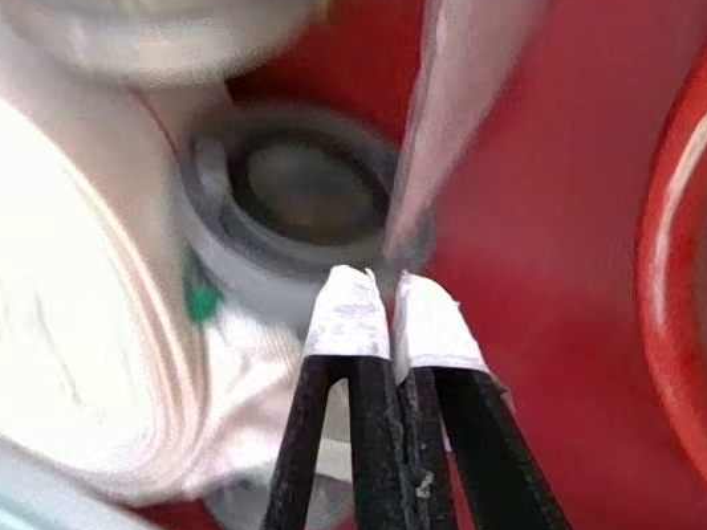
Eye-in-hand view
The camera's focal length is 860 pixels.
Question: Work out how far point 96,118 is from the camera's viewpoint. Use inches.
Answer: 12.6 in

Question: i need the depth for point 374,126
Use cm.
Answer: 37.6 cm

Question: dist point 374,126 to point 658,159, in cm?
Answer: 13.6 cm

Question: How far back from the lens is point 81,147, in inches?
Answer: 12.3 in

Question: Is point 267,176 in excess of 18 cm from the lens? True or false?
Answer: true

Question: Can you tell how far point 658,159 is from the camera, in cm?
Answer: 27.2 cm

